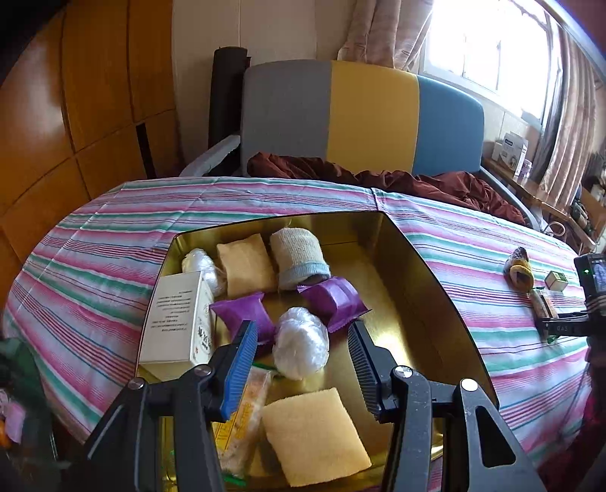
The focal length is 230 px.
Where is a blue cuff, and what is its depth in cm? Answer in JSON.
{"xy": [302, 272], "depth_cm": 24.0}
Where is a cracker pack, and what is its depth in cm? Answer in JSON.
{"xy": [245, 411], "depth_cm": 14.5}
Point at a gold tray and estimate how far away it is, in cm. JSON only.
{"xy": [428, 302], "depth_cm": 21.6}
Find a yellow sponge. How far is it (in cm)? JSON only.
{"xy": [314, 438], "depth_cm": 11.7}
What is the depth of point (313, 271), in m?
0.24
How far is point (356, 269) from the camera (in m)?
0.29
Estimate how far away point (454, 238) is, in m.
0.35
